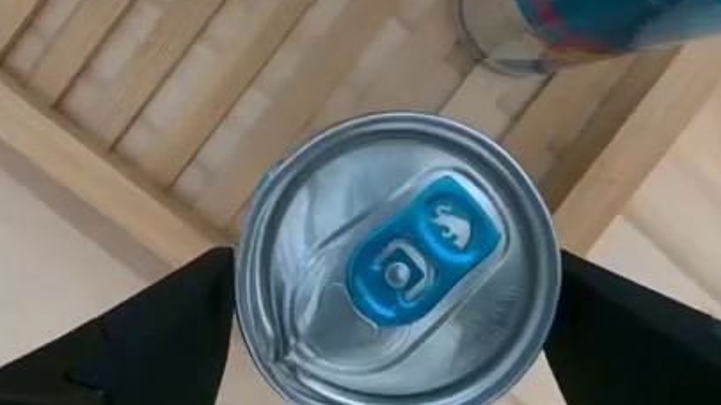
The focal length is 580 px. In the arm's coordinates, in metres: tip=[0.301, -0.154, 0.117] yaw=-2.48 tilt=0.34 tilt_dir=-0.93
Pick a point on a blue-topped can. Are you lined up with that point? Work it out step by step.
Blue-topped can: pixel (400, 253)
Spot straight below the gripper: (389, 267)
Error right in the image ≈ 0.000 m
Error up in the image ≈ 0.006 m
Image right, in the arm's axes = (cos(yaw), sin(yaw)) = (cos(-2.48), sin(-2.48)) = (-0.789, -0.614)
Image up, in the arm's axes = (-sin(yaw), cos(yaw)) = (0.614, -0.789)
Move = error right × image right + error up × image up = 0.000 × (-0.789, -0.614) + 0.006 × (0.614, -0.789) = (0.004, -0.005) m
Target = tip + move = (0.301, -0.154) + (0.004, -0.005) = (0.305, -0.159) m
Distance to move = √(0.004² + (-0.005)²) = 0.006 m
Lined up (within 0.02 m)? 0.006 < 0.02, so yes
